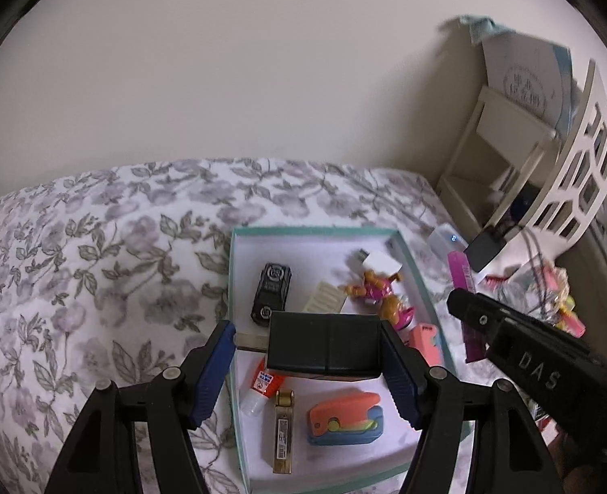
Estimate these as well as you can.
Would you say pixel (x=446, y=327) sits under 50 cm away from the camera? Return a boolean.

true

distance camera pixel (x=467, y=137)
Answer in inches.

18.1 in

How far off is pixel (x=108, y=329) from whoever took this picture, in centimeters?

21.0 cm

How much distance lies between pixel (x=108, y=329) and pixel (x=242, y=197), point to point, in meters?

0.272 m

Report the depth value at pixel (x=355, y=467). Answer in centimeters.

16.3 cm

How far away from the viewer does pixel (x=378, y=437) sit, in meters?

0.185 m

